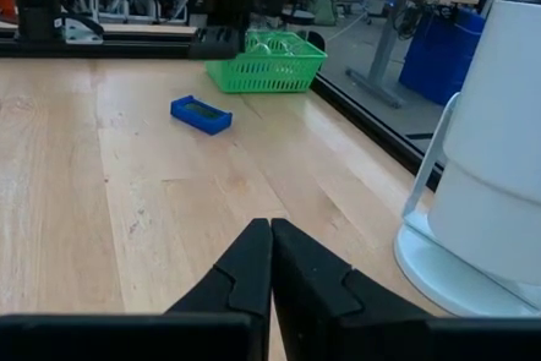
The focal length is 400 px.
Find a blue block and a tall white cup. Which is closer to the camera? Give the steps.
Blue block: at (201, 113), depth ≈ 44.2 cm
Tall white cup: at (534, 152), depth ≈ 19.9 cm
Depths: 19.9 < 44.2
Answer: tall white cup
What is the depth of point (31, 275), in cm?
24.8
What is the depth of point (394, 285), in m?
0.279
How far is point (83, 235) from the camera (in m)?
0.282
